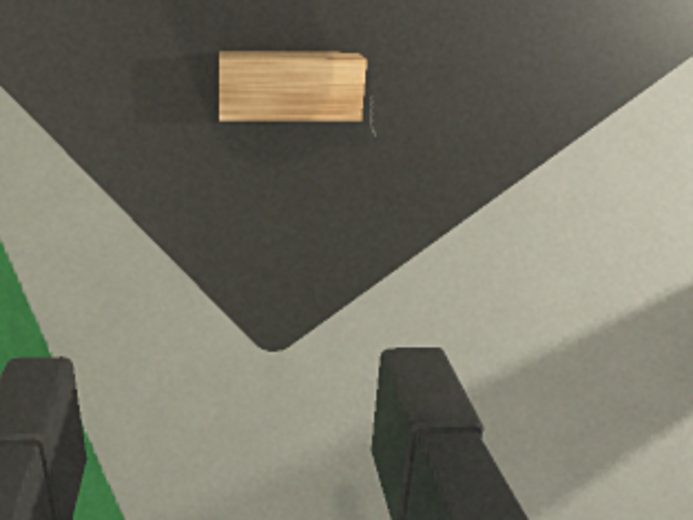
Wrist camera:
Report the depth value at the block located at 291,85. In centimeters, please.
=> 34.1 centimeters
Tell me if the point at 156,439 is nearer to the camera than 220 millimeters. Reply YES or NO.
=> NO
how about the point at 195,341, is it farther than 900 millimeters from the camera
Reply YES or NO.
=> NO
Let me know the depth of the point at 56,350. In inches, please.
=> 15.9 inches
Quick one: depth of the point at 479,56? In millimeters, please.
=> 377 millimeters
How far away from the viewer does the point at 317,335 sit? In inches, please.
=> 17.0 inches
